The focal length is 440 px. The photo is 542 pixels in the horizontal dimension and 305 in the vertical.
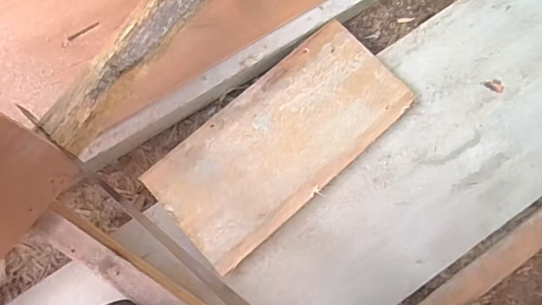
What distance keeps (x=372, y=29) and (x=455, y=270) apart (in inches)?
15.03

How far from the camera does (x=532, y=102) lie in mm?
644

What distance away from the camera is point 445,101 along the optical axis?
652 millimetres

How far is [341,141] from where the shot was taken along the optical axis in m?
0.625

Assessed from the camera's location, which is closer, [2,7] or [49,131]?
[49,131]

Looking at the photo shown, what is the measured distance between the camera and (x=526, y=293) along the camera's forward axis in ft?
2.101

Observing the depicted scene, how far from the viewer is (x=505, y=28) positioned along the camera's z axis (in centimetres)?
66.9

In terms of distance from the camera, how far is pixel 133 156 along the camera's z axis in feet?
2.243

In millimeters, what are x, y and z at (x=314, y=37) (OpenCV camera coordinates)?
(65, -171, 659)

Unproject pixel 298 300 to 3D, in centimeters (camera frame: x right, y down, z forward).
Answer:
(3.6, 19.7, 60.1)

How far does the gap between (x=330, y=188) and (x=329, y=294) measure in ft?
0.466

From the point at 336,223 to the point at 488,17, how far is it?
384mm

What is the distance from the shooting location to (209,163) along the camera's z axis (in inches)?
24.46

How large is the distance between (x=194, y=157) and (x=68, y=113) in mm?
181

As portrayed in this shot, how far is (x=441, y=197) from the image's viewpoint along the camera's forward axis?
638mm

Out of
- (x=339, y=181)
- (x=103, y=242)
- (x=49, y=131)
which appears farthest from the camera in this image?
(x=339, y=181)

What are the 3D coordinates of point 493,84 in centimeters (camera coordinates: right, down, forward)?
(31.8, -9.8, 64.7)

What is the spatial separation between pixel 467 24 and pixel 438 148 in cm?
19.5

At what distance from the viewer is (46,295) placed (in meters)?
0.598

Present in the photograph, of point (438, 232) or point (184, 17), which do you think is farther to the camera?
point (438, 232)

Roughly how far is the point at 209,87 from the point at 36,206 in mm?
280

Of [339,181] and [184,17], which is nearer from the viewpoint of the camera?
[184,17]

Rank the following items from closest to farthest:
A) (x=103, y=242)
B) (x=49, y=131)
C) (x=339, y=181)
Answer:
(x=49, y=131)
(x=103, y=242)
(x=339, y=181)
